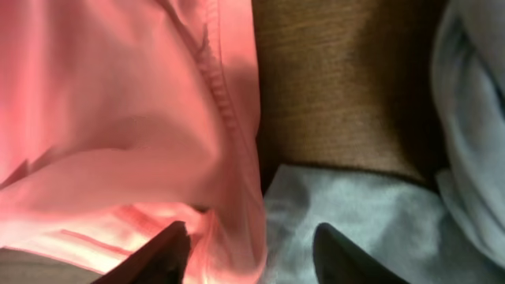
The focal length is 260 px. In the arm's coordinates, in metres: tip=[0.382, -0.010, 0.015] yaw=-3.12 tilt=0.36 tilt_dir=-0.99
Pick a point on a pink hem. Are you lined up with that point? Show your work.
Pink hem: pixel (230, 158)
Going straight down, the gripper lands at: (255, 222)
Error right in the image ≈ -0.011 m
Error up in the image ≈ 0.026 m
Image right, in the arm's axes = (cos(yaw), sin(yaw)) = (cos(-3.12), sin(-3.12)) = (-1.000, -0.022)
Image up, in the arm's axes = (-sin(yaw), cos(yaw)) = (0.022, -1.000)
Move = error right * image right + error up * image up = -0.011 * (-1.000, -0.022) + 0.026 * (0.022, -1.000) = (0.012, -0.026) m
Goal = tip + move = (0.382, -0.010) + (0.012, -0.026) = (0.394, -0.036) m
Length of the move = sqrt(0.012^2 + (-0.026)^2) = 0.029 m
Lined up (within 0.02 m)? 0.029 >= 0.02, so no
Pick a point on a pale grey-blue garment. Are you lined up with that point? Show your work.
Pale grey-blue garment: pixel (347, 220)
Going straight down, the gripper lands at: (255, 222)
Error right in the image ≈ 0.038 m
Error up in the image ≈ 0.001 m
Image right, in the arm's axes = (cos(yaw), sin(yaw)) = (cos(-3.12), sin(-3.12)) = (-1.000, -0.022)
Image up, in the arm's axes = (-sin(yaw), cos(yaw)) = (0.022, -1.000)
Move = error right * image right + error up * image up = 0.038 * (-1.000, -0.022) + 0.001 * (0.022, -1.000) = (-0.038, -0.002) m
Goal = tip + move = (0.382, -0.010) + (-0.038, -0.002) = (0.344, -0.012) m
Length of the move = sqrt((-0.038)^2 + (-0.002)^2) = 0.038 m
Lined up (within 0.02 m)? 0.038 >= 0.02, so no
